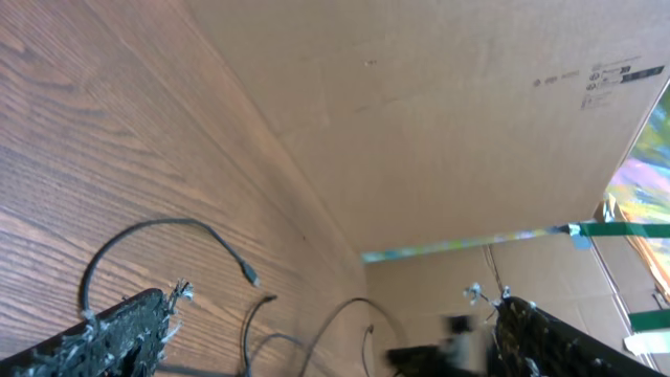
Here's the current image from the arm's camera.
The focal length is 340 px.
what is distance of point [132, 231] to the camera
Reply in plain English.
31.2 centimetres or so.
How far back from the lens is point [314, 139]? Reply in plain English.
Point [314, 139] sits about 74.1 centimetres away.
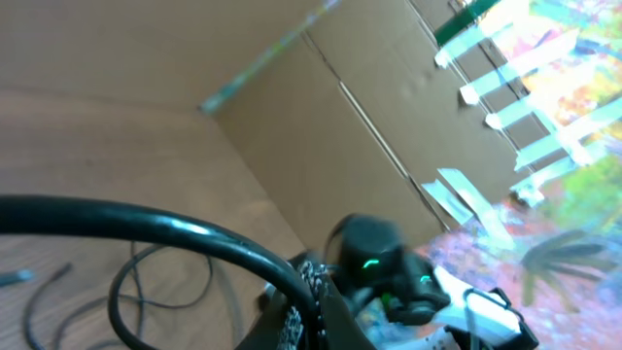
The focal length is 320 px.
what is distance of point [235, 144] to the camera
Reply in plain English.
116.0 centimetres or so.
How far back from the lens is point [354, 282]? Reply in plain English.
Point [354, 282] sits about 34.4 centimetres away.
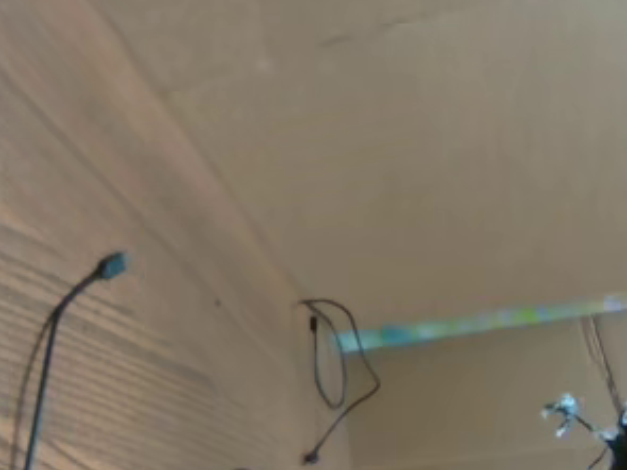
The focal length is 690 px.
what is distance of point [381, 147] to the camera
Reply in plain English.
81.6 centimetres or so.
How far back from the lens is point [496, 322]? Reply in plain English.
Point [496, 322] sits about 125.4 centimetres away.
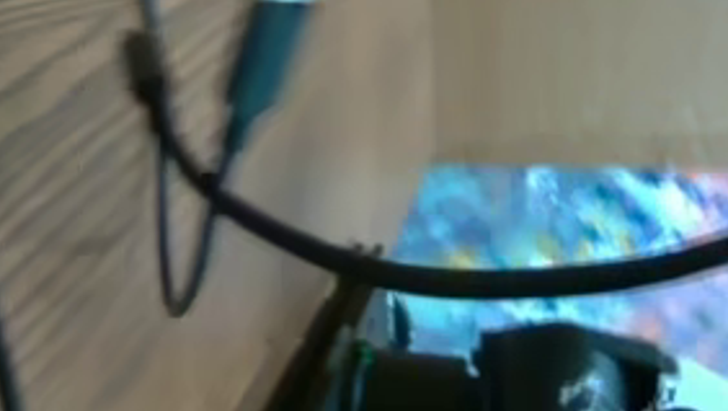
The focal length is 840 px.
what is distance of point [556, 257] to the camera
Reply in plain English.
102.8 centimetres or so.
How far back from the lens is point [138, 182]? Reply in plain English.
Point [138, 182] sits about 27.2 centimetres away.
